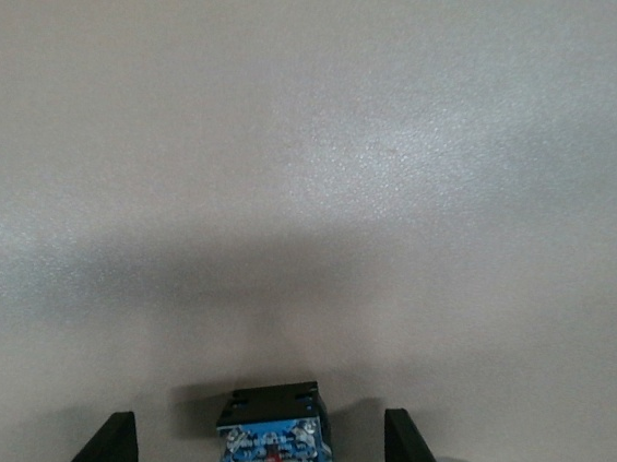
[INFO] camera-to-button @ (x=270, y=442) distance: 0.133 metres
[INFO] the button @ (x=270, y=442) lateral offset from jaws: right by 0.005 metres
